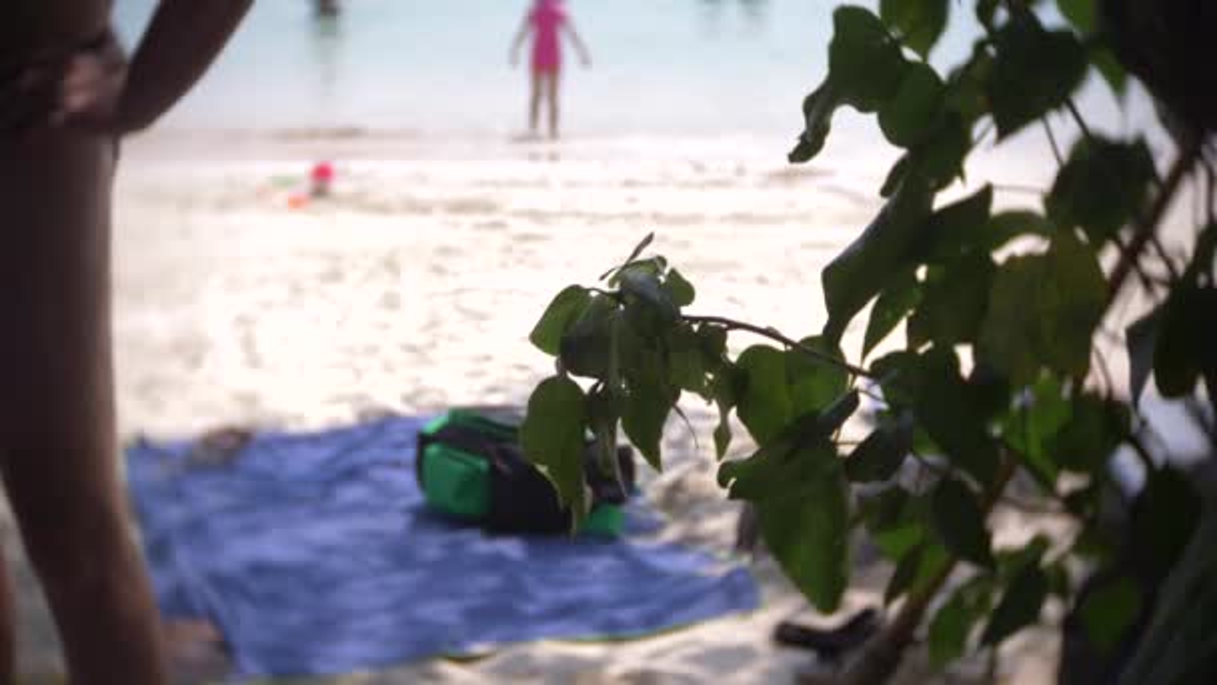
**Question:** Tell me the distance from the viewpoint to the green bag at <507, 477>.
**Answer:** 356 cm

**Question:** depth of the blue beach towel at <387, 561>
**Answer:** 363 cm

**Question:** How far does the camera sit from point <705, 525>?
**Answer:** 343 cm

**Question:** what depth is point <45, 455> at
**Answer:** 242 cm

